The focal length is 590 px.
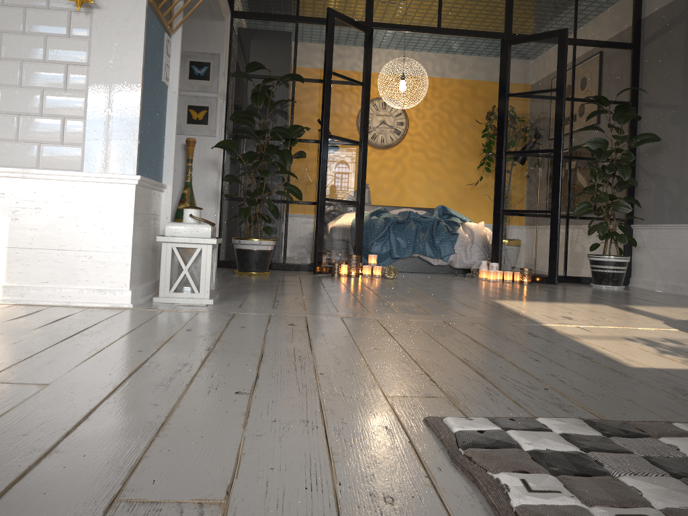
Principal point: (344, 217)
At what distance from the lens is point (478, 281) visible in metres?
5.31

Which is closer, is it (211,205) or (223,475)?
(223,475)

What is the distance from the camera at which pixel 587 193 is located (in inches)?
213

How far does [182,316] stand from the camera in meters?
2.50

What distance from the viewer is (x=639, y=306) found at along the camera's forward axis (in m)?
3.89

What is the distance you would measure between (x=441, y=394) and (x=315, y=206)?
4140 millimetres

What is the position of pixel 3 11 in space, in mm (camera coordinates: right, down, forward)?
(-1509, -910, 2630)

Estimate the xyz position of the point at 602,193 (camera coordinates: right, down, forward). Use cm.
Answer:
(221, -21, 508)

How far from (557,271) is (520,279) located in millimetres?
341

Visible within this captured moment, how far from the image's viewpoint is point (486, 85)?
8.45 metres

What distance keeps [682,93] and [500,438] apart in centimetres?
511

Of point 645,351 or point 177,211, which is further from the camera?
point 177,211

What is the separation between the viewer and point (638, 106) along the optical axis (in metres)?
5.83

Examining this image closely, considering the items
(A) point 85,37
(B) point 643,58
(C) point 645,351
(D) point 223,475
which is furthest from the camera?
(B) point 643,58

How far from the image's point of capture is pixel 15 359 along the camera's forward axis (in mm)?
1606

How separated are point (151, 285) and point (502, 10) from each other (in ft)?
14.4

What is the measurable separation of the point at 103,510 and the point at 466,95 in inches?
322

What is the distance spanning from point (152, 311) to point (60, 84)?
1089 millimetres

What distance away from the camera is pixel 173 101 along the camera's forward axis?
326 centimetres

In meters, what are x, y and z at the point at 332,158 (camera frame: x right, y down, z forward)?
(-0.10, -0.52, 5.23)

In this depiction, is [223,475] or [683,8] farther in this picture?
[683,8]

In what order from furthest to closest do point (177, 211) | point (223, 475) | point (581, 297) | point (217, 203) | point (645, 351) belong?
1. point (217, 203)
2. point (177, 211)
3. point (581, 297)
4. point (645, 351)
5. point (223, 475)

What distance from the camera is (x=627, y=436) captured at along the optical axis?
117cm
